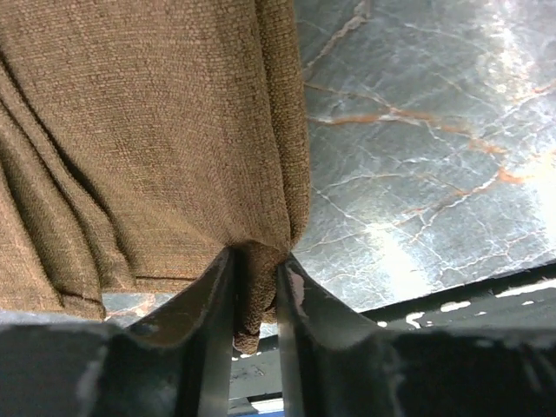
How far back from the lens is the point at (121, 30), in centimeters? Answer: 10.1 centimeters
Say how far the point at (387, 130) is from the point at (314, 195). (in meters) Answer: 0.033 meters
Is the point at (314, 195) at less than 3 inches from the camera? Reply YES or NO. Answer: NO
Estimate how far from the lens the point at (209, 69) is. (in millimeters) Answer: 99 millimeters
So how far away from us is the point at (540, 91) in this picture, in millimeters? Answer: 101 millimeters
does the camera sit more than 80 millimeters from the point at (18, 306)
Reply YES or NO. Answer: YES
